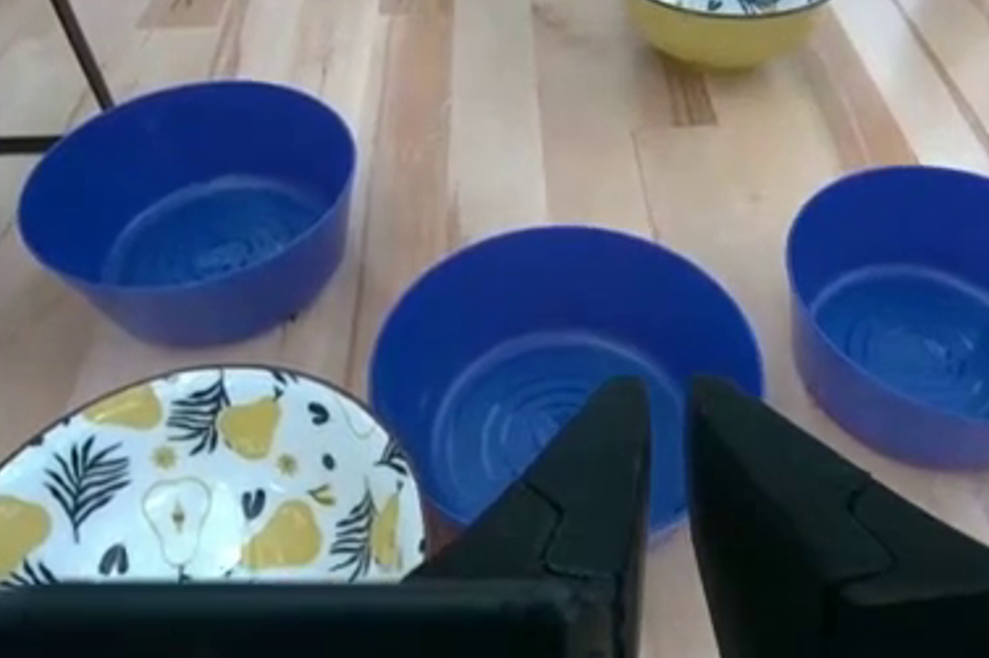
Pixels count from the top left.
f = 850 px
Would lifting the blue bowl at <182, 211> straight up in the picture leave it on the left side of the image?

yes

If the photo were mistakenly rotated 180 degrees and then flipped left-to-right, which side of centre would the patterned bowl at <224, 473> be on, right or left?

left

